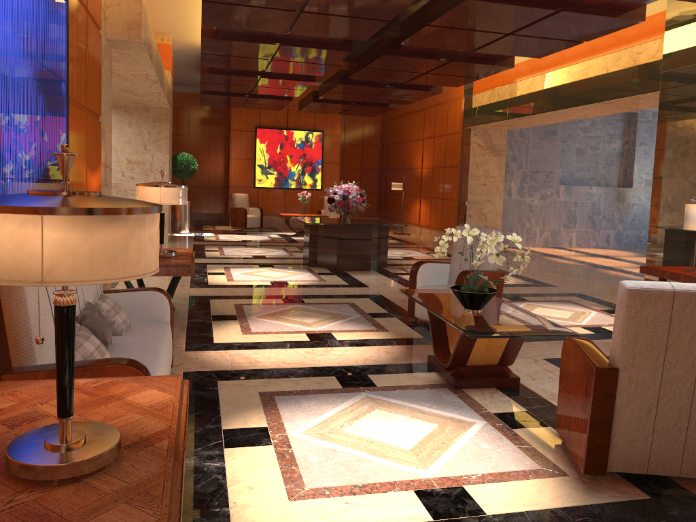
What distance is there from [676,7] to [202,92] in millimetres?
9797

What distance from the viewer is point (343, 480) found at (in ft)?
8.99

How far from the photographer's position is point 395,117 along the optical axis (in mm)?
19084

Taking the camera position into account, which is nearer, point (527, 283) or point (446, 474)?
point (446, 474)

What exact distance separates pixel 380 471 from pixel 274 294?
14.6 ft

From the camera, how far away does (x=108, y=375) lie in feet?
7.86

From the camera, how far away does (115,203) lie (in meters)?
1.39

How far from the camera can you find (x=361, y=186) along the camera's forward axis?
2042 centimetres

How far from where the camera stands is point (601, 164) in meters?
15.1

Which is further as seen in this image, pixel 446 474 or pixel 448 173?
pixel 448 173

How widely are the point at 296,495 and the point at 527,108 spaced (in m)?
10.0

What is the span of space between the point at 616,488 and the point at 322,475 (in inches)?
53.3

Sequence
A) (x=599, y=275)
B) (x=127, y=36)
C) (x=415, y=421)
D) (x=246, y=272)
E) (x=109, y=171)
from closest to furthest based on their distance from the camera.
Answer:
(x=415, y=421) → (x=127, y=36) → (x=109, y=171) → (x=246, y=272) → (x=599, y=275)

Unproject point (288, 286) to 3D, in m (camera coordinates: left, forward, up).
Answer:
(0.77, 7.76, -0.64)

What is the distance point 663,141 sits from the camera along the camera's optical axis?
795 centimetres

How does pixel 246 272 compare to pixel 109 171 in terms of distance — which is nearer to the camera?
pixel 109 171

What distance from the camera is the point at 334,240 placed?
9.43 metres

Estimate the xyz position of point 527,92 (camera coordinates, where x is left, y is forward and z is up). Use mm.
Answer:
(-3413, 11478, 2760)

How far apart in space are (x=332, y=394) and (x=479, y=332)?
3.34ft

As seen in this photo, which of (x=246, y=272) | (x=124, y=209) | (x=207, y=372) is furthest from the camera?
(x=246, y=272)

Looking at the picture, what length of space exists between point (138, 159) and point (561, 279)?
27.4 feet

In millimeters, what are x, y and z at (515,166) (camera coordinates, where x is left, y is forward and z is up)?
(-3979, 14302, 1663)

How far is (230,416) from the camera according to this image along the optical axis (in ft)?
11.2
